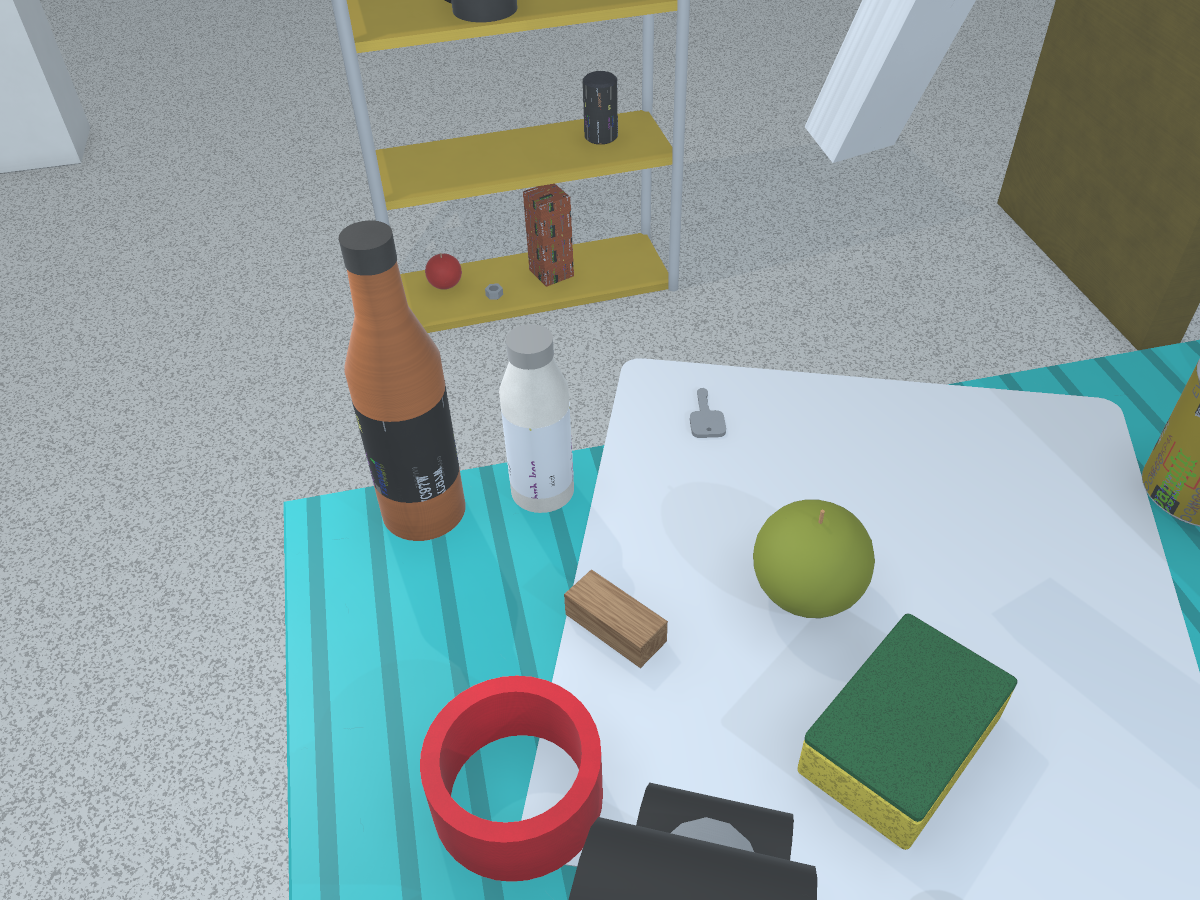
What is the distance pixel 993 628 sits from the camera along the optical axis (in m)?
0.653

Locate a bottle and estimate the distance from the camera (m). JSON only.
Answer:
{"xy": [536, 422], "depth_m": 0.669}

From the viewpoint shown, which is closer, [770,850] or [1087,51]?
[770,850]

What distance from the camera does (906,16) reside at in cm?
50.9

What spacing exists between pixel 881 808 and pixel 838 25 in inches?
118.97

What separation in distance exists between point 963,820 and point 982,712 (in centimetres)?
6.0

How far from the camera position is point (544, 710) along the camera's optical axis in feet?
1.901

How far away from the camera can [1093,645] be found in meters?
0.642

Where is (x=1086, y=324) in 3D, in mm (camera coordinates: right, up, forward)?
(982, 253, 2062)

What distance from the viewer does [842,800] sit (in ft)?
1.858

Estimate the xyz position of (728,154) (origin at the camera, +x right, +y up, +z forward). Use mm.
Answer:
(324, 745, 2573)

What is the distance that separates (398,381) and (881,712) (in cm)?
33.8

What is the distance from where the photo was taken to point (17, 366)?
2.037 metres

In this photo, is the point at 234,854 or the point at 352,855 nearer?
the point at 352,855

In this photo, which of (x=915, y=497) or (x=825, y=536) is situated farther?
(x=915, y=497)

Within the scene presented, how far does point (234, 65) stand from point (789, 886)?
10.488 ft

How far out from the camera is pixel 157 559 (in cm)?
167.8

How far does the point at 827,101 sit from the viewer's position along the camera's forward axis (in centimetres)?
58.1
